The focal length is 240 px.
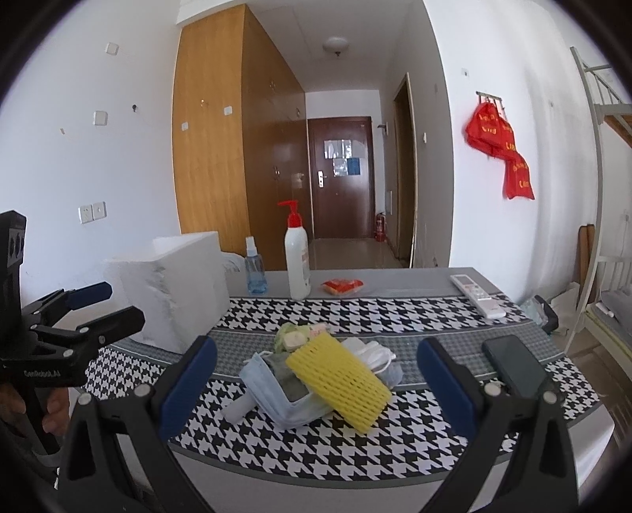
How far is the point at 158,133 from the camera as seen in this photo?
1.189m

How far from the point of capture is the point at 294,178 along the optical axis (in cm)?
273.2

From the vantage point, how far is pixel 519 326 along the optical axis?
31.2 centimetres

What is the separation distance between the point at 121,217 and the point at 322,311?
50.83 inches

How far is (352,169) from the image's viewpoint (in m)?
3.563

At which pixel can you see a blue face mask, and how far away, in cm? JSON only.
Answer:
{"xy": [272, 391], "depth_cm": 22.2}

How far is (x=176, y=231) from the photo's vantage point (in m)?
1.523

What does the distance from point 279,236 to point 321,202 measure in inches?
73.43

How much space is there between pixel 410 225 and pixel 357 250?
86.2cm

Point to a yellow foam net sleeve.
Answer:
(339, 381)

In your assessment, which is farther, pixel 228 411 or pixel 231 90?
pixel 231 90

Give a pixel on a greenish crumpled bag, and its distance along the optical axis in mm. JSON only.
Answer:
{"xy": [288, 339], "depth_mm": 315}

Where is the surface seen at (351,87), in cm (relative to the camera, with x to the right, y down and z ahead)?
(55.4, -284.9, 299.5)

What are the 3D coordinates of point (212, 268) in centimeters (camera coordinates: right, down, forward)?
(-18.4, 0.1, 40.2)

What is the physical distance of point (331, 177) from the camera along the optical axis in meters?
3.648

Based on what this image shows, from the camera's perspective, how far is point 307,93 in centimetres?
319.1

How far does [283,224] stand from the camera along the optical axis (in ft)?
7.545

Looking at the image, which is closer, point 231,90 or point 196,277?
point 196,277

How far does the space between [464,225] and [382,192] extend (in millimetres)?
2610
